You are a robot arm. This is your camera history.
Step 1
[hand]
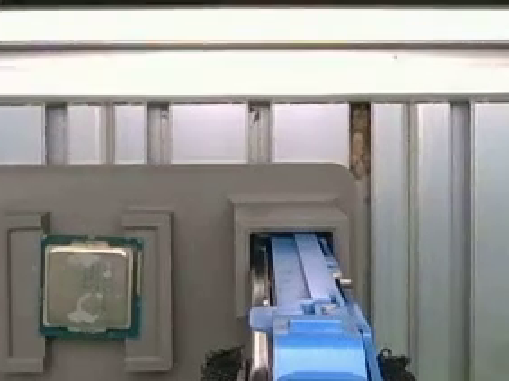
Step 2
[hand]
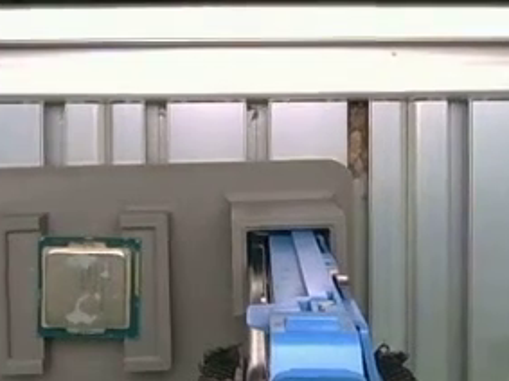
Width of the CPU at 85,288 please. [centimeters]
To fit around the CPU at 85,288, the fingers should spread 3.7 cm.

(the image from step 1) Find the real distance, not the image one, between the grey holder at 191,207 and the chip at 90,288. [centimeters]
The straight-line distance between the grey holder at 191,207 and the chip at 90,288 is 4.6 cm.

